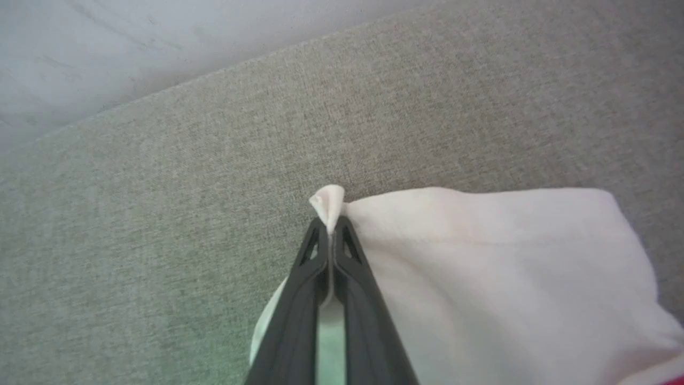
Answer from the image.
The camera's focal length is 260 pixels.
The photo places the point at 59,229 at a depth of five inches.
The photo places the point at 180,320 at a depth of four inches.
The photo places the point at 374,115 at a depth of five inches.
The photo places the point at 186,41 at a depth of nine inches.
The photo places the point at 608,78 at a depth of four inches.
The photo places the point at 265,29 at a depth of nine inches.
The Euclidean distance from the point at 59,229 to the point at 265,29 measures eight inches.
